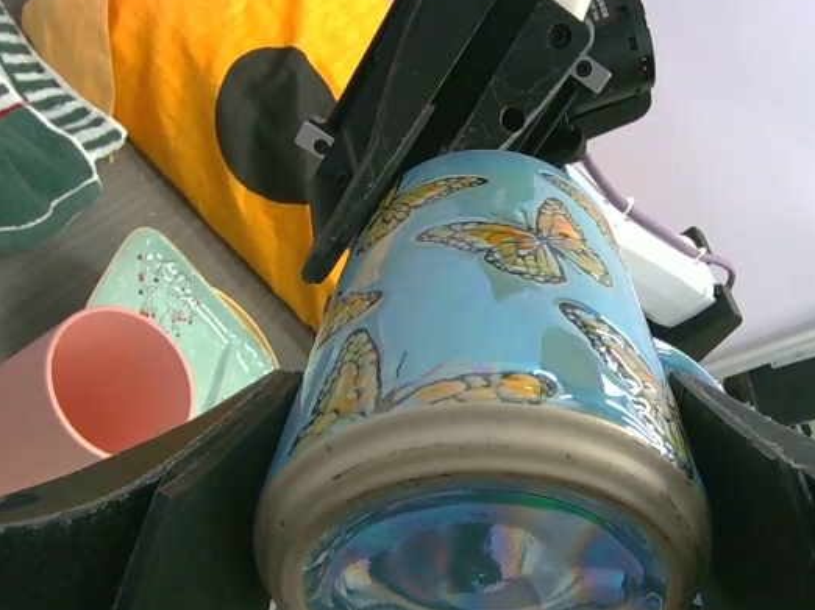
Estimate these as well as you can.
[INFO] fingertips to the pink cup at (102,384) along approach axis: 12.1 centimeters
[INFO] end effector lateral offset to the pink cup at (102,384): left 23.9 centimeters
